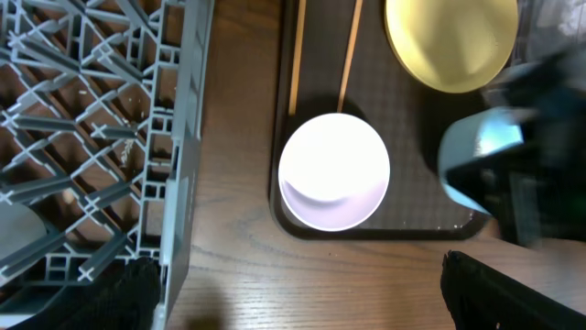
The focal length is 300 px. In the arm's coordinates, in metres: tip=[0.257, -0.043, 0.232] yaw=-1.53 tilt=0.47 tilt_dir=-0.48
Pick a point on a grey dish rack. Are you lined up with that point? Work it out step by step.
Grey dish rack: pixel (82, 54)
Where the gripper would land: (240, 184)
Error right in the image ≈ -0.145 m
Error up in the image ≈ 0.124 m
Image right, in the arm's axes = (cos(yaw), sin(yaw)) = (cos(-1.53), sin(-1.53)) = (0.041, -0.999)
Image up, in the arm's axes = (-sin(yaw), cos(yaw)) = (0.999, 0.041)
Move = error right × image right + error up × image up = -0.145 × (0.041, -0.999) + 0.124 × (0.999, 0.041) = (0.118, 0.150) m
Goal = tip + move = (0.257, -0.043) + (0.118, 0.150) = (0.375, 0.107) m
Distance to move = √(0.118² + 0.150²) = 0.191 m
Lined up (within 0.02 m)? 0.191 ≥ 0.02, so no
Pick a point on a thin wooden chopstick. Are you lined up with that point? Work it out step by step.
Thin wooden chopstick: pixel (344, 77)
Where the gripper would land: (240, 184)
Error right in the image ≈ 0.117 m
Error up in the image ≈ 0.122 m
Image right, in the arm's axes = (cos(yaw), sin(yaw)) = (cos(-1.53), sin(-1.53)) = (0.041, -0.999)
Image up, in the arm's axes = (-sin(yaw), cos(yaw)) = (0.999, 0.041)
Move = error right × image right + error up × image up = 0.117 × (0.041, -0.999) + 0.122 × (0.999, 0.041) = (0.127, -0.112) m
Goal = tip + move = (0.257, -0.043) + (0.127, -0.112) = (0.384, -0.155) m
Distance to move = √(0.127² + (-0.112)²) = 0.169 m
Lined up (within 0.02 m)? 0.169 ≥ 0.02, so no
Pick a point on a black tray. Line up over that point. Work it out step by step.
Black tray: pixel (409, 111)
Where the gripper would land: (240, 184)
Error right in the image ≈ 0.206 m
Error up in the image ≈ 0.088 m
Image right, in the arm's axes = (cos(yaw), sin(yaw)) = (cos(-1.53), sin(-1.53)) = (0.041, -0.999)
Image up, in the arm's axes = (-sin(yaw), cos(yaw)) = (0.999, 0.041)
Move = error right × image right + error up × image up = 0.206 × (0.041, -0.999) + 0.088 × (0.999, 0.041) = (0.096, -0.202) m
Goal = tip + move = (0.257, -0.043) + (0.096, -0.202) = (0.353, -0.245) m
Distance to move = √(0.096² + (-0.202)²) = 0.224 m
Already lined up (within 0.02 m)? 0.224 ≥ 0.02, so no
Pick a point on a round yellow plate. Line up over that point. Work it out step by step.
Round yellow plate: pixel (450, 36)
Where the gripper would land: (240, 184)
Error right in the image ≈ 0.259 m
Error up in the image ≈ 0.185 m
Image right, in the arm's axes = (cos(yaw), sin(yaw)) = (cos(-1.53), sin(-1.53)) = (0.041, -0.999)
Image up, in the arm's axes = (-sin(yaw), cos(yaw)) = (0.999, 0.041)
Move = error right × image right + error up × image up = 0.259 × (0.041, -0.999) + 0.185 × (0.999, 0.041) = (0.195, -0.251) m
Goal = tip + move = (0.257, -0.043) + (0.195, -0.251) = (0.452, -0.294) m
Distance to move = √(0.195² + (-0.251)²) = 0.318 m
Already lined up (within 0.02 m)? 0.318 ≥ 0.02, so no
